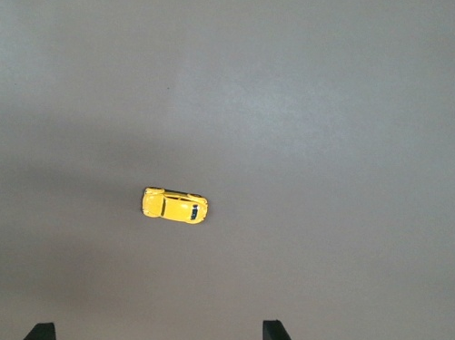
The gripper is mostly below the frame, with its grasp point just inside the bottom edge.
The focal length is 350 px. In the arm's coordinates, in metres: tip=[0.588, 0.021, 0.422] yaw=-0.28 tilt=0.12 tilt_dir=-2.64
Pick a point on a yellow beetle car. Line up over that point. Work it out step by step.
Yellow beetle car: at (168, 204)
Spot straight below the gripper: (196, 184)
Offset right in the picture: about -0.043 m
Offset up in the picture: about -0.026 m
Picture right, in the arm's axes = (cos(yaw), sin(yaw)) = (cos(-0.28), sin(-0.28)) = (0.961, -0.276)
Picture up, in the arm's axes = (-sin(yaw), cos(yaw)) = (0.276, 0.961)
Move = offset right * picture right + offset up * picture up = -0.043 * (0.961, -0.276) + (-0.026) * (0.276, 0.961) = (-0.048, -0.013) m
Target = tip + move = (0.588, 0.021) + (-0.048, -0.013) = (0.540, 0.008) m
Length of the move = sqrt((-0.048)^2 + (-0.013)^2) = 0.050 m
Lined up before moving (within 0.02 m)? 0.050 >= 0.02, so no
